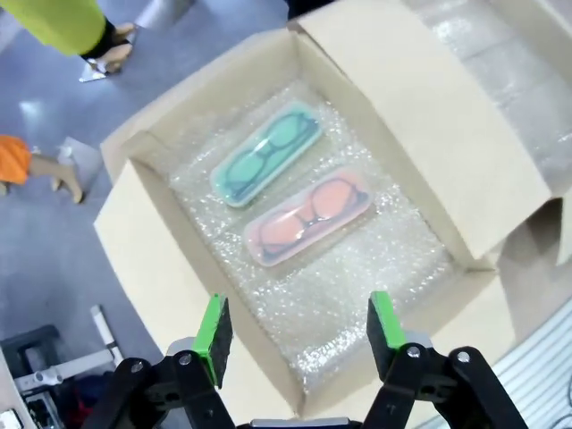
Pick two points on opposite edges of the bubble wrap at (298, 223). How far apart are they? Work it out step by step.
Physical span ≈ 24.7 cm
Opposite edges: (227, 274), (380, 165)
Span in pixels = √((380 − 227)² + (274 − 165)²) = 188 px
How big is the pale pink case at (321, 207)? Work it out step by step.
Physical span ≈ 17.6 cm
Opposite edges: (249, 251), (366, 181)
Span in pixels = √((366 − 249)² + (251 − 181)²) = 136 px
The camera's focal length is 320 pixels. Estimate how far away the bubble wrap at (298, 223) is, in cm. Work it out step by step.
Depth = focal length × physical span ÷ span in pixels = 320 × 24.7 ÷ 188 = 42.0 cm
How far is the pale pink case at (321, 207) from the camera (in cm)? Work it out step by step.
Depth = focal length × physical span ÷ span in pixels = 320 × 17.6 ÷ 136 = 41.4 cm
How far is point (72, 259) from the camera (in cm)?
148.9
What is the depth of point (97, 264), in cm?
145.8
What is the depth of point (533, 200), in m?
0.282
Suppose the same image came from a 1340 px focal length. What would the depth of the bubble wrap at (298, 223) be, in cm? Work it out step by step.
Depth = focal length × physical span ÷ span in pixels = 1340 × 24.7 ÷ 188 = 176.1 cm
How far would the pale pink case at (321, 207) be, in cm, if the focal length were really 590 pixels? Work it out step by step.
Depth = focal length × physical span ÷ span in pixels = 590 × 17.6 ÷ 136 = 76.4 cm
